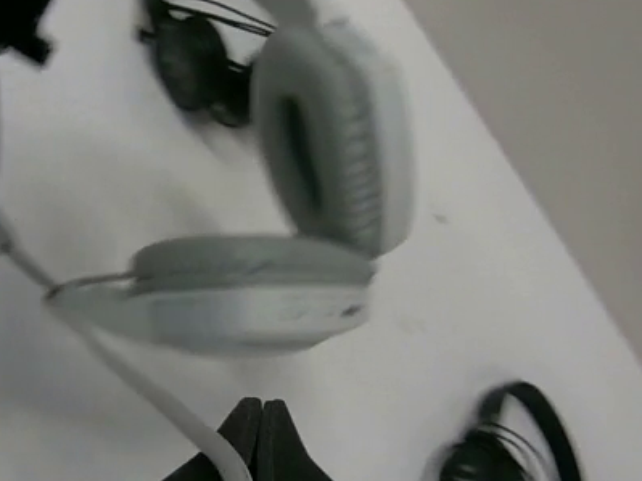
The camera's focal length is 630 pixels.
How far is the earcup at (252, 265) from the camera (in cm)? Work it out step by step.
True size: about 1.8 cm
Edges: (251, 237), (253, 285)
Apparent size = sqrt((253 - 251)^2 + (285 - 237)^2) = 48 px
Distance from the camera = focal length * true size / apparent size = 630 * 1.8 / 48 = 23.6 cm
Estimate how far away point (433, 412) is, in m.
0.552
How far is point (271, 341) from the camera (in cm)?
24.3
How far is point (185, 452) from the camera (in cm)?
43.7
